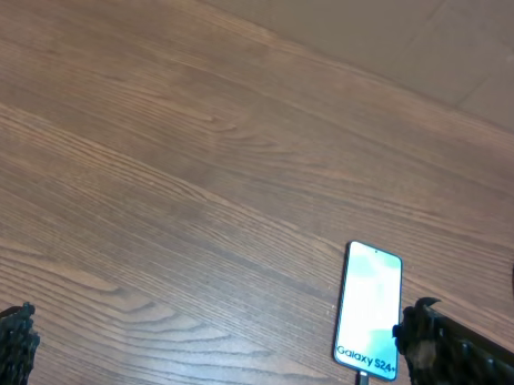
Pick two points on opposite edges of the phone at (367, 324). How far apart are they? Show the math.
Actual size ≈ 15.4 cm
Opposite edges: (365, 370), (372, 246)
Apparent size = √((372 − 365)² + (370 − 246)²) = 124 px
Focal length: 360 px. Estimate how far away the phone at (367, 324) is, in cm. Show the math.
Depth = focal length × actual size / apparent size = 360 × 15.4 / 124 = 44.7 cm
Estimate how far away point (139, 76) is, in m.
0.555
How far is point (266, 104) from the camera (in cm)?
57.7
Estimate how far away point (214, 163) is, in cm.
50.4
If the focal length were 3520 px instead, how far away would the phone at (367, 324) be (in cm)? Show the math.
Depth = focal length × actual size / apparent size = 3520 × 15.4 / 124 = 437.2 cm
